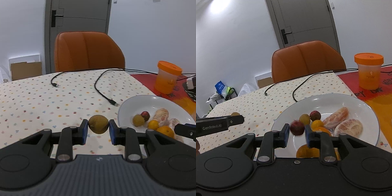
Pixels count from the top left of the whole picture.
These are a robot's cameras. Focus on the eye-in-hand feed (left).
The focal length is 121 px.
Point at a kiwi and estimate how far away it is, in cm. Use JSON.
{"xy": [98, 124], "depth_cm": 14.2}
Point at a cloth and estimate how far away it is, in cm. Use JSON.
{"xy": [19, 108], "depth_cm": 26.2}
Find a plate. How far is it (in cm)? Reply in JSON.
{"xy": [126, 108], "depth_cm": 26.3}
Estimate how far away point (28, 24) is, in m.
1.127
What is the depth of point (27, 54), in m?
1.319
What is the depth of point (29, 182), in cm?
3.6
